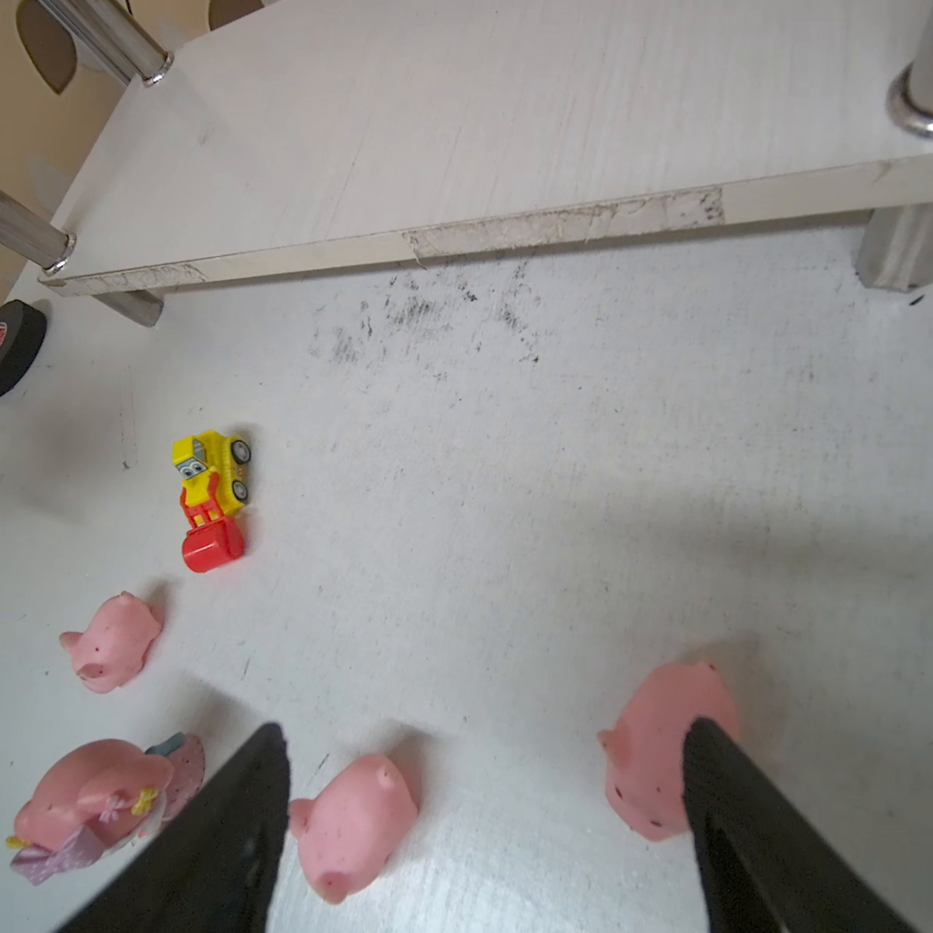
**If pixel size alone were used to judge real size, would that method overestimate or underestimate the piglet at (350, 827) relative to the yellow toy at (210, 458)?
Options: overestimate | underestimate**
overestimate

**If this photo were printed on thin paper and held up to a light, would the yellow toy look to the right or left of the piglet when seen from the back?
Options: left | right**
right

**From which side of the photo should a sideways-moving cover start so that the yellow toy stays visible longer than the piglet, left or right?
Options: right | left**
right

